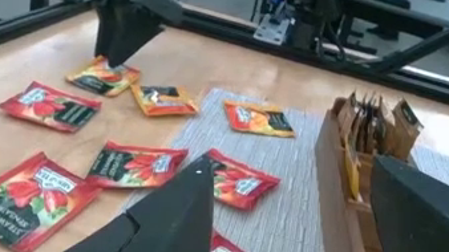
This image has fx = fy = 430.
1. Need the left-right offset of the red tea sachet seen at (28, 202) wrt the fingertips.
My estimate is 160 mm to the left.
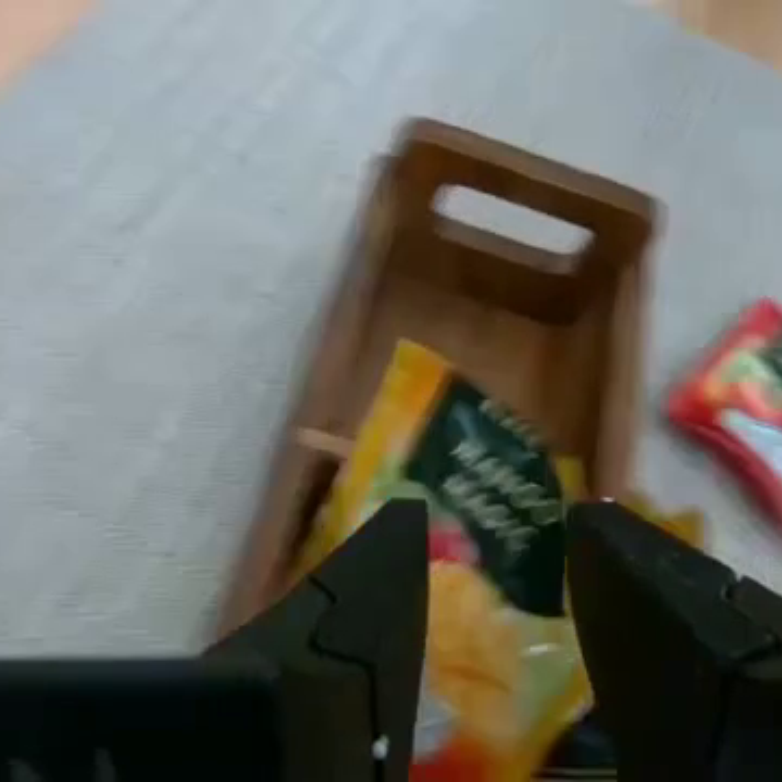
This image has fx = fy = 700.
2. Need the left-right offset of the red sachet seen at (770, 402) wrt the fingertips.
My estimate is 102 mm to the right.
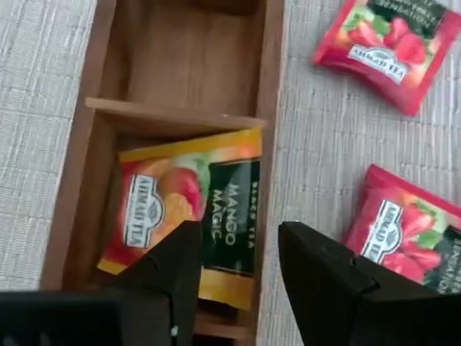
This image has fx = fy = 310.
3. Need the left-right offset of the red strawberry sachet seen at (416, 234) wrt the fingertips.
My estimate is 93 mm to the right.
